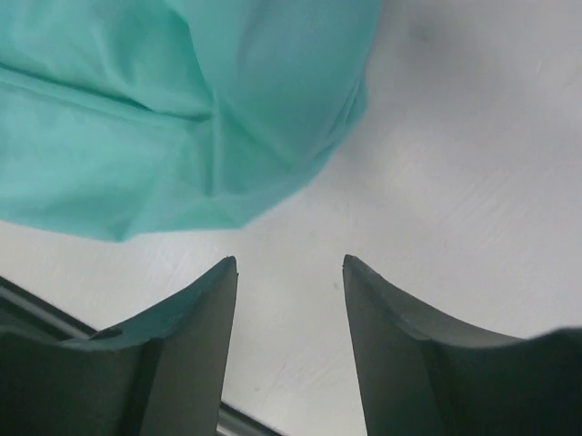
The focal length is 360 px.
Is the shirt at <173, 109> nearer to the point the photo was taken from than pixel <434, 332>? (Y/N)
N

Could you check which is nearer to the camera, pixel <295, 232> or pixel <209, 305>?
pixel <209, 305>

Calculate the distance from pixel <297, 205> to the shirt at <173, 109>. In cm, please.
about 10 cm

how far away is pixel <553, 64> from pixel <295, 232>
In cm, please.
about 18 cm

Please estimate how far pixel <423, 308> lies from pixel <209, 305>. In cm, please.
about 6 cm

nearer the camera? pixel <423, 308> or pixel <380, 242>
pixel <423, 308>

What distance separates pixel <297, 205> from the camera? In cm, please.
about 25 cm

